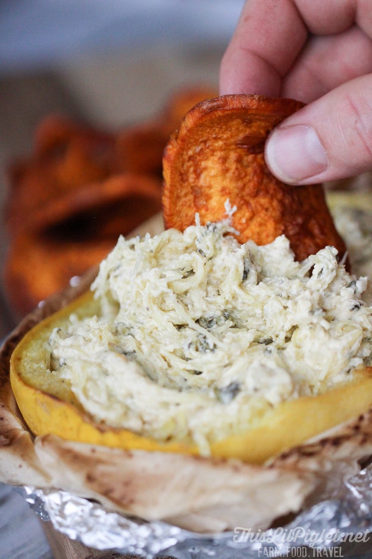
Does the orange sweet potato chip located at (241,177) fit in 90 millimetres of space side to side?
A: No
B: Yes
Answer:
B
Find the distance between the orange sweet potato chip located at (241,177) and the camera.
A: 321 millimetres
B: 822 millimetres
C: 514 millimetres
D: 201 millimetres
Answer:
D
